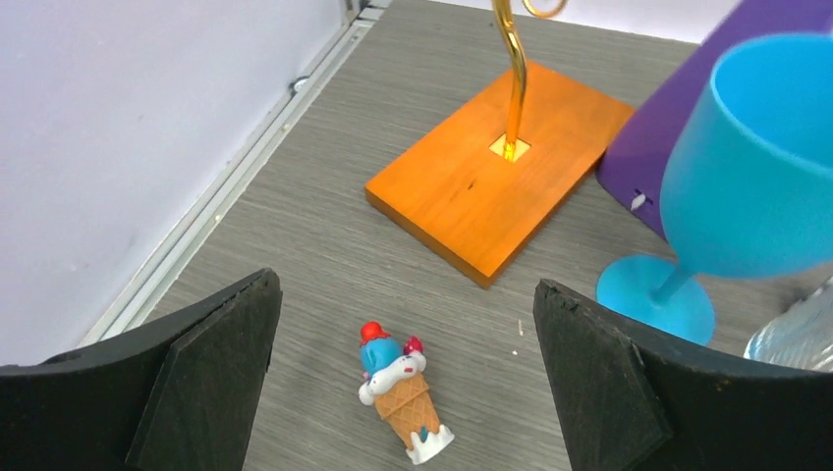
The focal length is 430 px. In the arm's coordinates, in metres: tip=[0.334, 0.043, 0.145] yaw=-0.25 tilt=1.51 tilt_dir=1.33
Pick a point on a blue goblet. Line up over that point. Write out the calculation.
Blue goblet: pixel (748, 179)
Where the gripper would land: (416, 379)
Gap right in the image ≈ 0.123 m
Gap up in the image ≈ 0.031 m
Image right, in the arm's axes = (cos(yaw), sin(yaw)) = (cos(-0.25), sin(-0.25)) = (0.969, -0.247)
Image up, in the arm's axes = (-sin(yaw), cos(yaw)) = (0.247, 0.969)
Move = gap right · image right + gap up · image up = 0.123 · (0.969, -0.247) + 0.031 · (0.247, 0.969) = (0.127, 0.000) m
Goal = tip + move = (0.334, 0.043) + (0.127, 0.000) = (0.461, 0.043) m
Distance to move = √(0.127² + 0.000²) = 0.127 m
Lined up already (within 0.02 m)? 0.127 ≥ 0.02, so no
